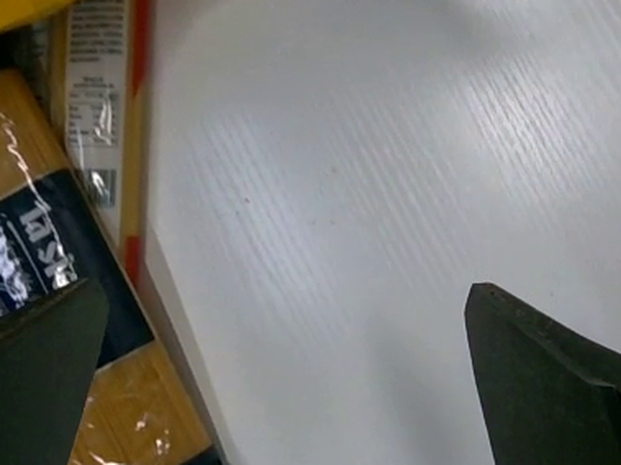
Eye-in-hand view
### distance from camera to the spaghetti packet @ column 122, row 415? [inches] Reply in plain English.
In camera coordinates, the spaghetti packet @ column 122, row 415 has a depth of 12.6 inches.

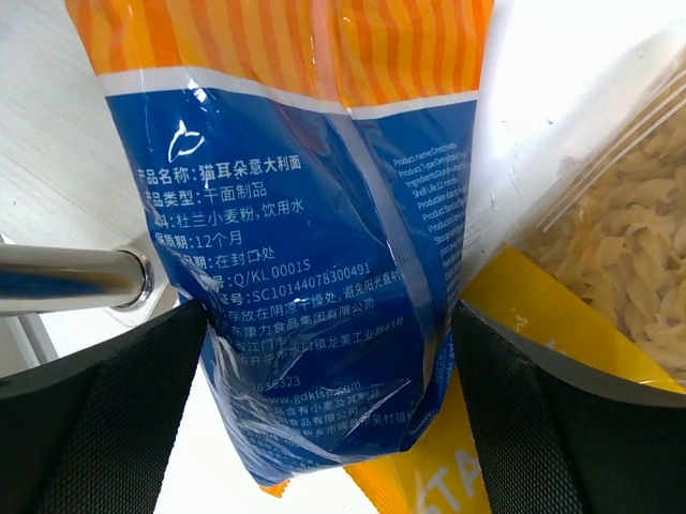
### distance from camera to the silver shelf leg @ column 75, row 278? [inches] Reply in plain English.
In camera coordinates, the silver shelf leg @ column 75, row 278 has a depth of 6.2 inches.

